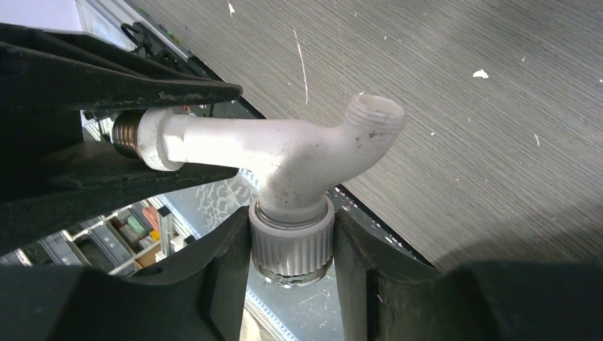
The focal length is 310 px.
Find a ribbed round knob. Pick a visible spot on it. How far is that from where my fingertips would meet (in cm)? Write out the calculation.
Where the fingertips would meet: at (291, 211), depth ≈ 14.9 cm
Ribbed round knob: at (291, 248), depth ≈ 11.9 cm
Ahead = object depth − fingertip depth = 11.9 − 14.9 = -3.0 cm
Right of the fingertips ≈ 0.1 cm
Down from the fingertips ≈ 1.1 cm
Straight-line distance = √(ahead² + right² + down²) = √((-3.0)² + 0.1² + 1.1²) = 3.2 cm
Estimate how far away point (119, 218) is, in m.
3.585
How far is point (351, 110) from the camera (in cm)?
10.1
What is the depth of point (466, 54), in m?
0.232
